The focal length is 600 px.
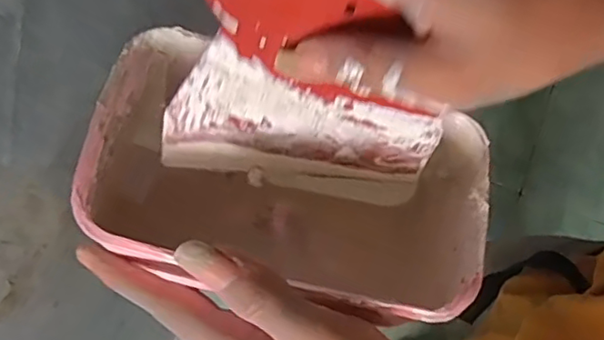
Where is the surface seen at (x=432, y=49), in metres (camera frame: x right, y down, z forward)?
(0.046, -0.043, 0.211)

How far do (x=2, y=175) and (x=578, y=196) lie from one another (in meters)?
1.216

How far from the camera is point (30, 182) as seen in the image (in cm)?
63.2

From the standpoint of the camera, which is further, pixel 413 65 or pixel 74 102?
pixel 74 102

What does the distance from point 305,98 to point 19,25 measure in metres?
0.377

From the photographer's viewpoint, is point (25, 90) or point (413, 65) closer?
point (413, 65)

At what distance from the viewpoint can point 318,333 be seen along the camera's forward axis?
0.243m

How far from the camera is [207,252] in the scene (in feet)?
0.789

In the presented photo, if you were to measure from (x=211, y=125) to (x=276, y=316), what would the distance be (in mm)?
87

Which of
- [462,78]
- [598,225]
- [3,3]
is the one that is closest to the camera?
[462,78]

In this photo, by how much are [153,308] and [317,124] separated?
0.368ft

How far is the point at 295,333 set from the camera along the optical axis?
0.241 metres

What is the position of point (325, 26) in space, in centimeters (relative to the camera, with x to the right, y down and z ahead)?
(0.9, -5.5, 22.9)

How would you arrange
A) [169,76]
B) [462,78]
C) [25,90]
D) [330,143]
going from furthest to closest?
[25,90] → [169,76] → [330,143] → [462,78]

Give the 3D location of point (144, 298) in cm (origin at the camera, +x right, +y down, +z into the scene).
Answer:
(-7.2, 5.9, 27.6)

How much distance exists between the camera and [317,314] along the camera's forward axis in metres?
0.248

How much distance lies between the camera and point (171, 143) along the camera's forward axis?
0.888 feet

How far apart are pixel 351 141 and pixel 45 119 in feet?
1.428

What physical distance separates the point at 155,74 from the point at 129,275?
109 millimetres

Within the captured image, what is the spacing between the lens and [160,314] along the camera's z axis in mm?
275

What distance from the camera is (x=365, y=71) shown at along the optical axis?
8.68 inches

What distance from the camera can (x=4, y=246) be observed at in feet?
2.052

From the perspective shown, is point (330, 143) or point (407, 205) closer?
point (330, 143)
